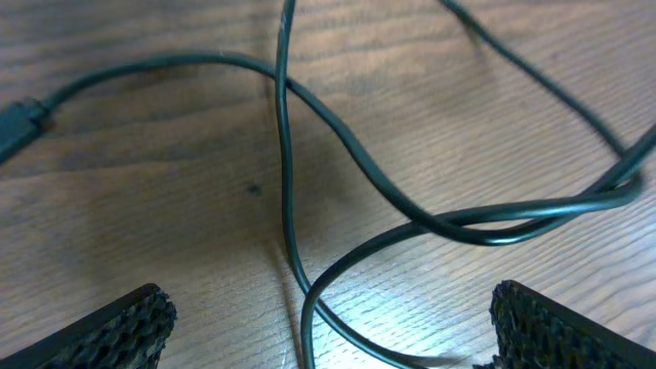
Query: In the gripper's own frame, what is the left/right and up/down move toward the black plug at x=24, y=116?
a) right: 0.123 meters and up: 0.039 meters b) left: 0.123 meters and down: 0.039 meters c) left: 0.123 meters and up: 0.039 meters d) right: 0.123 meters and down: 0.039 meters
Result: c
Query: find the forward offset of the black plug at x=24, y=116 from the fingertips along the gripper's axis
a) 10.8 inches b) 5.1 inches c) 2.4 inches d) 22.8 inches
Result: c
